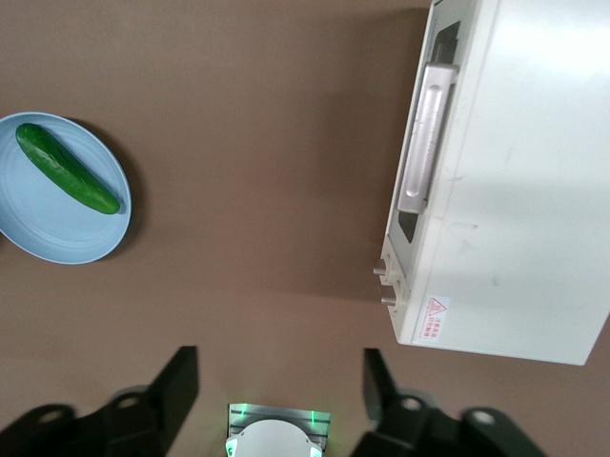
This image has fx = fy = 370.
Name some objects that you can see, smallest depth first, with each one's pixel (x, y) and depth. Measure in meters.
1. white toaster oven: [497, 239]; 0.339 m
2. green cucumber: [38, 145]; 0.491 m
3. light blue plate: [38, 217]; 0.561 m

